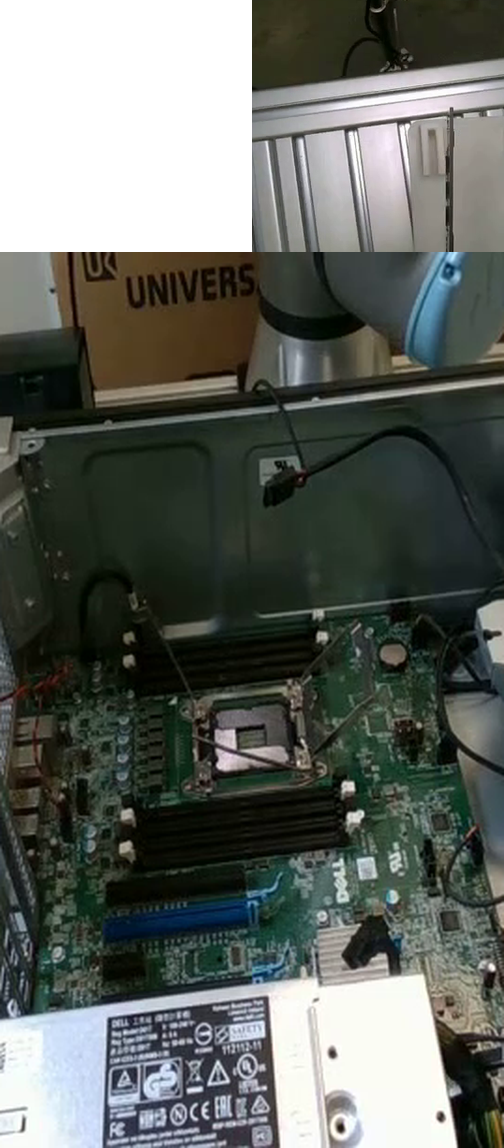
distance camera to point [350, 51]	118.1 cm
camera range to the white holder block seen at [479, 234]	25.1 cm
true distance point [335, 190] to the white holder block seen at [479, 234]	11.0 cm
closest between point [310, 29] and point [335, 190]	Point [335, 190]
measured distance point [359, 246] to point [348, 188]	4.3 cm
